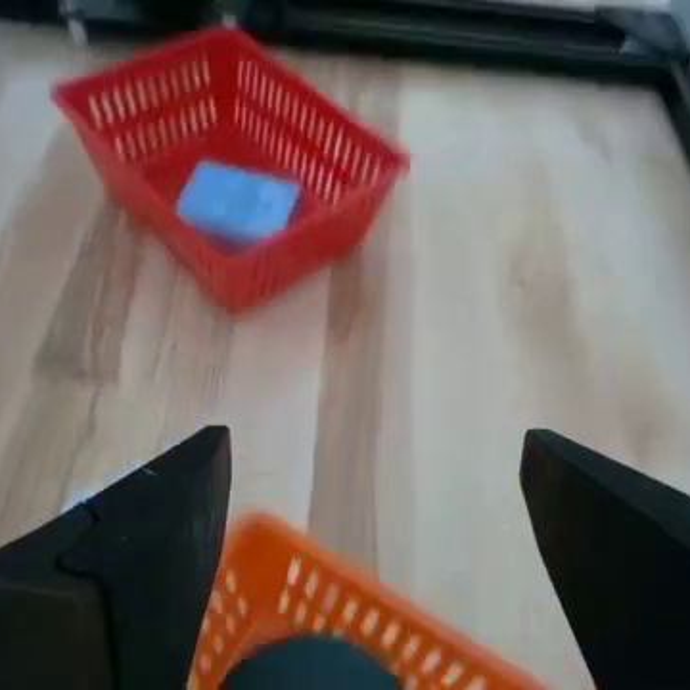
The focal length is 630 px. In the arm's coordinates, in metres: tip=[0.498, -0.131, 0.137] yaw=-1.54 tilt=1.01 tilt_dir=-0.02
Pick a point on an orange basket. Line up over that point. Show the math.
Orange basket: pixel (286, 591)
Spot straight below the gripper: (320, 626)
Gap right in the image ≈ -0.012 m
Gap up in the image ≈ 0.011 m
Image right, in the arm's axes = (cos(yaw), sin(yaw)) = (cos(-1.54), sin(-1.54)) = (0.031, -1.000)
Image up, in the arm's axes = (-sin(yaw), cos(yaw)) = (1.000, 0.031)
Move = gap right × image right + gap up × image up = -0.012 × (0.031, -1.000) + 0.011 × (1.000, 0.031) = (0.011, 0.012) m
Goal = tip + move = (0.498, -0.131) + (0.011, 0.012) = (0.509, -0.119) m
Distance to move = √(0.011² + 0.012²) = 0.016 m
Lined up before the move (within 0.02 m)? 0.016 < 0.02, so yes
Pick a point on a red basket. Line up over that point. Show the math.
Red basket: pixel (196, 104)
Spot straight below the gripper: (320, 626)
Gap right in the image ≈ -0.074 m
Gap up in the image ≈ 0.286 m
Image right, in the arm's axes = (cos(yaw), sin(yaw)) = (cos(-1.54), sin(-1.54)) = (0.031, -1.000)
Image up, in the arm's axes = (-sin(yaw), cos(yaw)) = (1.000, 0.031)
Move = gap right × image right + gap up × image up = -0.074 × (0.031, -1.000) + 0.286 × (1.000, 0.031) = (0.284, 0.083) m
Goal = tip + move = (0.498, -0.131) + (0.284, 0.083) = (0.782, -0.048) m
Distance to move = √(0.284² + 0.083²) = 0.296 m
Lined up before the move (within 0.02 m)? 0.296 ≥ 0.02, so no
